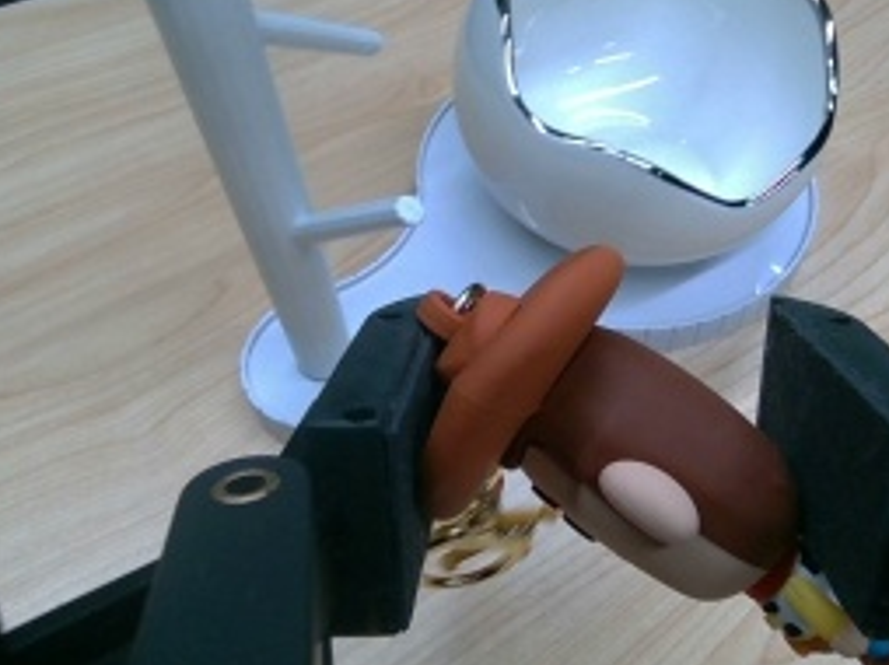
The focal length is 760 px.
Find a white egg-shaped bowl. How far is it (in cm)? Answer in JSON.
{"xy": [649, 43], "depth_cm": 30.7}
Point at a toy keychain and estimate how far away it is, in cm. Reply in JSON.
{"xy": [572, 407], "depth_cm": 8.9}
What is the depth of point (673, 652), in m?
0.224
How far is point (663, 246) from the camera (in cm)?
24.5
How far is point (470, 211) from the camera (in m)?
0.303
